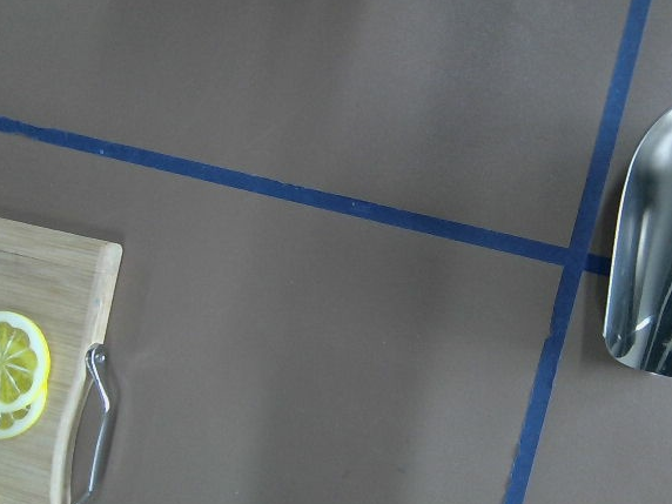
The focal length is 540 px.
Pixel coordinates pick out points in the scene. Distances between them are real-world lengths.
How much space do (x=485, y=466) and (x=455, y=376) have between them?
0.05 m

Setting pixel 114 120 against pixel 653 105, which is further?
pixel 114 120

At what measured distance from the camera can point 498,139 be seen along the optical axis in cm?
30.3

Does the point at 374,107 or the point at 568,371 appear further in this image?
the point at 374,107

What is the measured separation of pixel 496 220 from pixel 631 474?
15.5 cm

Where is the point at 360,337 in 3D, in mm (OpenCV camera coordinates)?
(14, 50, 314)

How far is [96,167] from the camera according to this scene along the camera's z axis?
13.54 inches

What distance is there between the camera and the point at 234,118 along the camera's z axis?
1.082ft

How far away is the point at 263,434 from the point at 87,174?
194mm

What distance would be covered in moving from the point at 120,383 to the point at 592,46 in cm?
33.8

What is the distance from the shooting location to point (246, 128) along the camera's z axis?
328mm

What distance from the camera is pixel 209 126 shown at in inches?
13.08

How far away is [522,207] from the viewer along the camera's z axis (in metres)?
0.30

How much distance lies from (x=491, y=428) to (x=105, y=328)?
237mm

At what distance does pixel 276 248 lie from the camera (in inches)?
12.74

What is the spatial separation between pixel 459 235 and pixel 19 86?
294 millimetres

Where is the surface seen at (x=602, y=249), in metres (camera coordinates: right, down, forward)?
(0.145, -0.001, 0.292)

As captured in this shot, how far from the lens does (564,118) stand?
11.71 inches

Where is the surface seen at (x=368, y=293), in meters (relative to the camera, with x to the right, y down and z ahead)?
(0.019, 0.024, 0.314)

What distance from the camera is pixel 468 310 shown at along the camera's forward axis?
30.4 centimetres

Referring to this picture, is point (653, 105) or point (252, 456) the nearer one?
point (653, 105)
